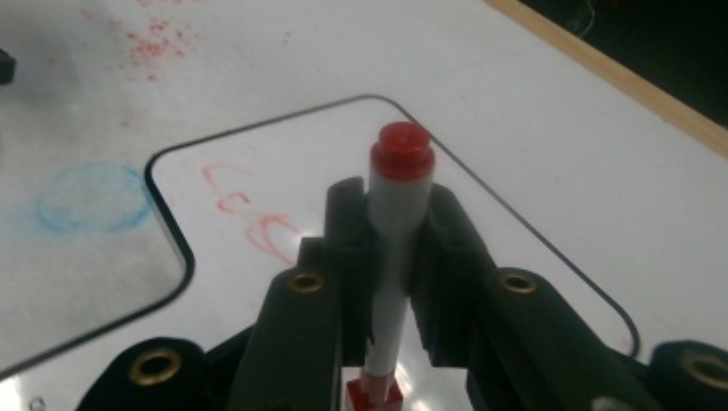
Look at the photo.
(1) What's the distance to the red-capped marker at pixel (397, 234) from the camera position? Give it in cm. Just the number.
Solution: 8.7
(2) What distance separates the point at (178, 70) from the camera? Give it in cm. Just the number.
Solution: 26.7
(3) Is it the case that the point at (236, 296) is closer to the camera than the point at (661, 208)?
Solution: Yes
